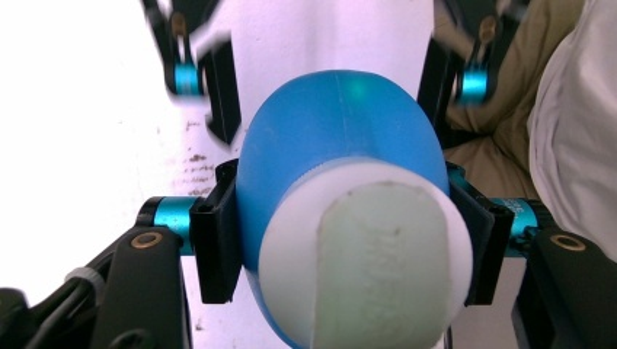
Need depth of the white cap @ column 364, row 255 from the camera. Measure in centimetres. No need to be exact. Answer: Roughly 6 cm.
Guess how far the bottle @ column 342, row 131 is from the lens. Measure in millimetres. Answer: Its depth is about 80 mm.
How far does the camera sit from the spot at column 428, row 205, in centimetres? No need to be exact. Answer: Depth: 6 cm.
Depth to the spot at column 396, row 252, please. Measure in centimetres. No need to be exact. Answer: Close to 6 cm.
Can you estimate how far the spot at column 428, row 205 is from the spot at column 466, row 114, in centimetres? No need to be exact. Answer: Around 42 cm, point to point.
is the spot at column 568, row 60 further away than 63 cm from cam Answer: nope
